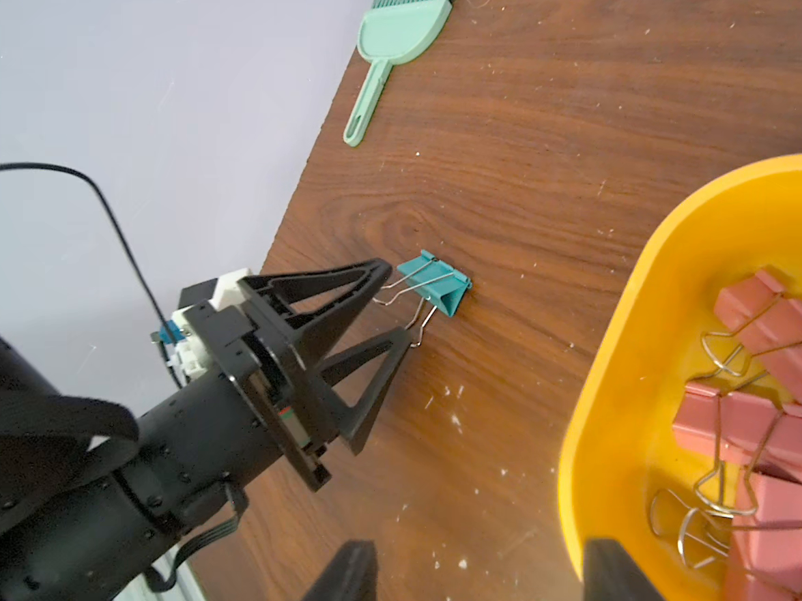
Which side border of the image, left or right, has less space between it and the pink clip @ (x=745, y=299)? right
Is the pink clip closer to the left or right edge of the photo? right
